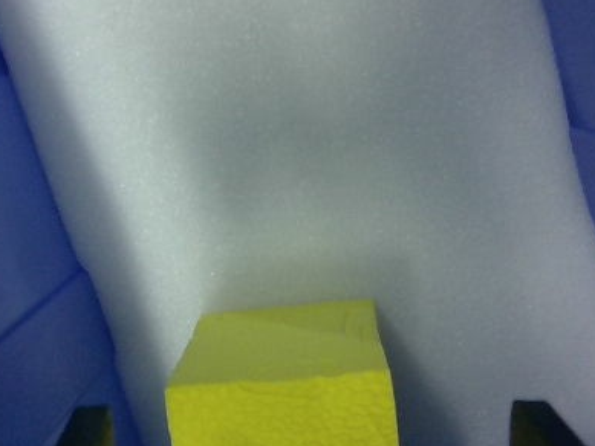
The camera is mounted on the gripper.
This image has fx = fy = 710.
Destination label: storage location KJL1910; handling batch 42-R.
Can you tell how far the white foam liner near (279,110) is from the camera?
22.5 cm.
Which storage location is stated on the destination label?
Storage location KJL1910
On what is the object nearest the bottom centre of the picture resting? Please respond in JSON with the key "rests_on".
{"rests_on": "white foam sheet"}
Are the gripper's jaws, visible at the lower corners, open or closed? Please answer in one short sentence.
The gripper's jaws are open.
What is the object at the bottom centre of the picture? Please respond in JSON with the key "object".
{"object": "yellow block"}
